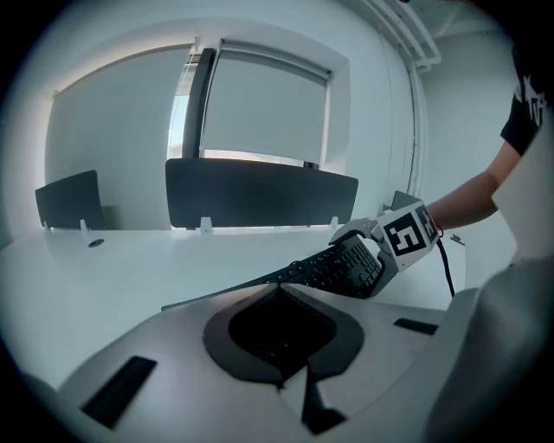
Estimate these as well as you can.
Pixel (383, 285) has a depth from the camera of one hundred ninety-three millimetres.
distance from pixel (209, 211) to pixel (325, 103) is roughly nine hundred twenty-seven millimetres
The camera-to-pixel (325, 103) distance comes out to six hundred thirty-six millimetres.
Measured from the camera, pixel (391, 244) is one hundred sixty millimetres away.
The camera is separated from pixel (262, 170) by four hundred thirteen millimetres.
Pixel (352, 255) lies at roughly two hundred sixty-eight millimetres from the camera.
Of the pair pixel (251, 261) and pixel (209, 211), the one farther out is pixel (209, 211).
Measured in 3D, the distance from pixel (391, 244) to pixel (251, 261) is two hundred eighty-five millimetres.
